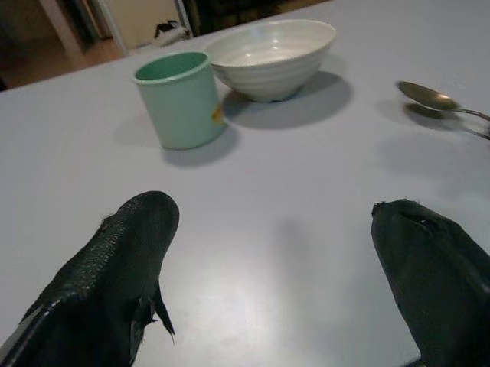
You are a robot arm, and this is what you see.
the cup grasp width (m) = 0.07
the cup tip-to-tip length (m) = 0.10
distance from camera to the cup (m) = 0.28
